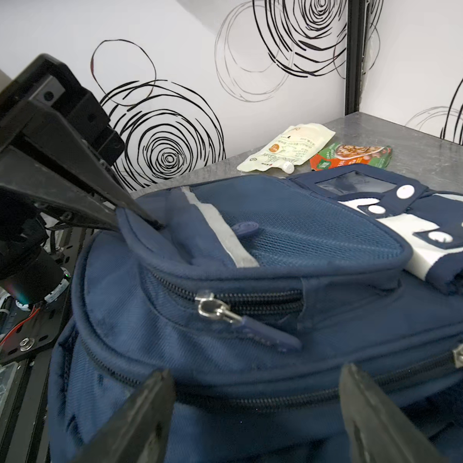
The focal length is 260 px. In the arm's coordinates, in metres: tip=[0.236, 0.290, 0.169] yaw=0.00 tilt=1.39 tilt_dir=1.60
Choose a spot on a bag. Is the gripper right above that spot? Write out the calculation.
Bag: at (267, 291)
Spot straight below the gripper: (255, 384)
Gap right in the image ≈ 0.008 m
Gap up in the image ≈ 0.024 m
Image right, in the arm's axes = (cos(yaw), sin(yaw)) = (cos(0.00), sin(0.00)) = (1.000, 0.000)
Image up, in the arm's axes = (-sin(yaw), cos(yaw)) = (0.000, 1.000)
Move = gap right × image right + gap up × image up = 0.008 × (1.000, 0.000) + 0.024 × (0.000, 1.000) = (0.008, 0.024) m
New position = tip + move = (0.236, 0.290) + (0.008, 0.024) = (0.244, 0.314) m
Length of the move = √(0.008² + 0.024²) = 0.025 m
Lined up (within 0.02 m)? 0.025 ≥ 0.02, so no
